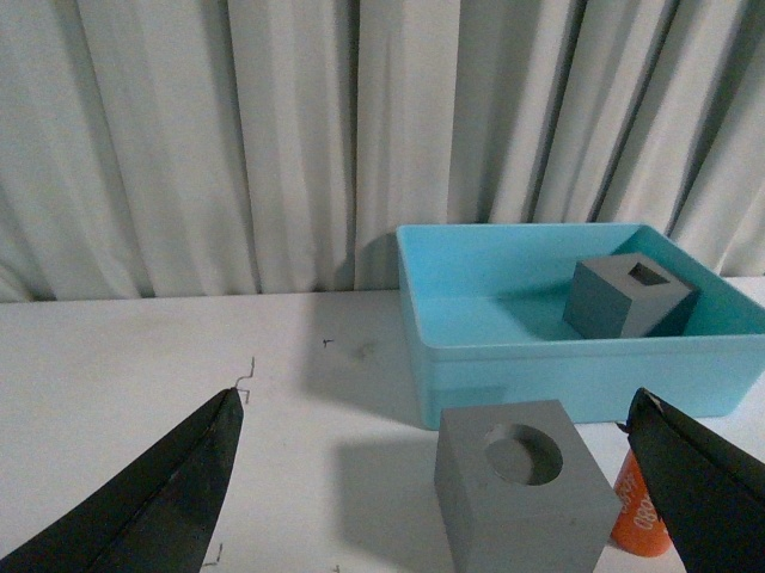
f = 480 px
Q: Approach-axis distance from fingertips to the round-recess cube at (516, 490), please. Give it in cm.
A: About 11.0 cm.
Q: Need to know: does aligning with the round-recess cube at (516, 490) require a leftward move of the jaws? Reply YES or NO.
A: NO
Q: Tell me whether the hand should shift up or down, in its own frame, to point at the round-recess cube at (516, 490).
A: Down.
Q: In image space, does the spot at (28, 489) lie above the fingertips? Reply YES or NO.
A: NO.
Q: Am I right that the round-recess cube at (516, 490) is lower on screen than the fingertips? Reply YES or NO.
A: YES.
